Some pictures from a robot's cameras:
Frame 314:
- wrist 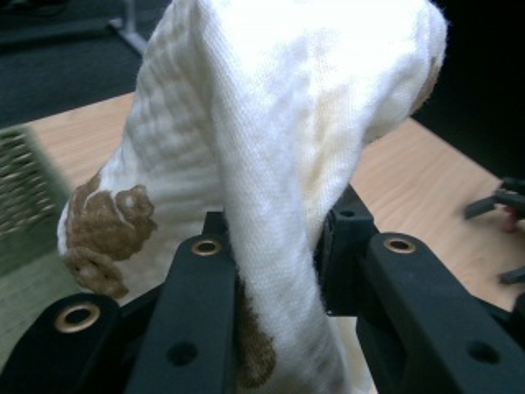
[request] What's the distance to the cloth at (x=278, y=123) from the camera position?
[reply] 3.0 in
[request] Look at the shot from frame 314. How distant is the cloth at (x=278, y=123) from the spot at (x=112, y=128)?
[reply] 17.0 in
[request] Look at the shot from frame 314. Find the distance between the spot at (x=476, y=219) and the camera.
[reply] 19.7 in
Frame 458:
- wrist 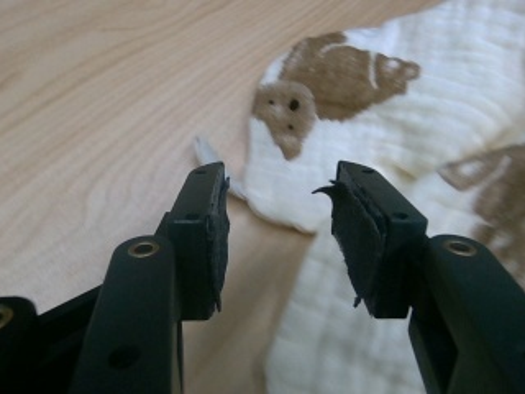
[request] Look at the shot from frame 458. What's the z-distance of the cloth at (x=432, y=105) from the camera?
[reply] 6.0 in
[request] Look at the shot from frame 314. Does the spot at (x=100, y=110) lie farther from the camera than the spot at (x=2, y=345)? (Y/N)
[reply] Y
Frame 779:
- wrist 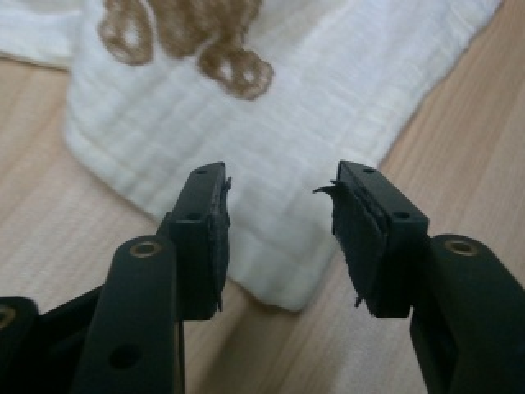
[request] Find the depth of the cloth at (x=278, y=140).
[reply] 5.1 in
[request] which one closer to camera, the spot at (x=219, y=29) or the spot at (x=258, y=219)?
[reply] The spot at (x=258, y=219)
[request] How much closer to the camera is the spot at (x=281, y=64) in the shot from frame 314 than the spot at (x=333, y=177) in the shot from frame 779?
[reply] 2.0 in
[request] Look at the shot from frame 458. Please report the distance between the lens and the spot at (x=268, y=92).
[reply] 6.4 in
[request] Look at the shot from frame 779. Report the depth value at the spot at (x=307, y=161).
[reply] 5.1 in
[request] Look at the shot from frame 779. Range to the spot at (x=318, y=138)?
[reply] 5.2 in
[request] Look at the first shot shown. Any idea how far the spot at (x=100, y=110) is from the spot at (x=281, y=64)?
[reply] 18.1 in
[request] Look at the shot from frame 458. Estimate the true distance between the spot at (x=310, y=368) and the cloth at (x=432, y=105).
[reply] 4.5 in
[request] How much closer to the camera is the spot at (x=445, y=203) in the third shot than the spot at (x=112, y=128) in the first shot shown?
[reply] 12.8 in
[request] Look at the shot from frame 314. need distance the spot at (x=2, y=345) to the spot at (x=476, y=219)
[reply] 22.0 in
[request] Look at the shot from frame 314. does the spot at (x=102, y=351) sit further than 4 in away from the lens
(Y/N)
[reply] N
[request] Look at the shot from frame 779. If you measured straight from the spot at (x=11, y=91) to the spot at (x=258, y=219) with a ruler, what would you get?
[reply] 3.9 in
